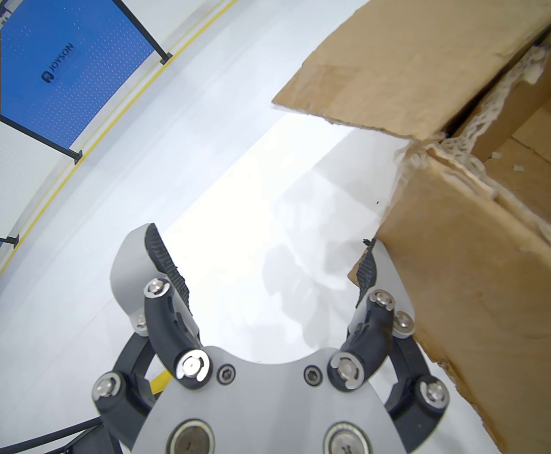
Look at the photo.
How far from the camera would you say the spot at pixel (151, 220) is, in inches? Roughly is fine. Maybe 55 inches.
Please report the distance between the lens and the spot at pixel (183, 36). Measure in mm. Close to 1947 millimeters.
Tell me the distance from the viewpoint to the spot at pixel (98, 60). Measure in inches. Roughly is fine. About 67 inches.
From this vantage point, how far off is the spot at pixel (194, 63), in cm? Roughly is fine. Approximately 174 centimeters.
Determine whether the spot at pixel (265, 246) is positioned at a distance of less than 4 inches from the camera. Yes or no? No.
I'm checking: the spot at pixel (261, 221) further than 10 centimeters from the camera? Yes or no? Yes.
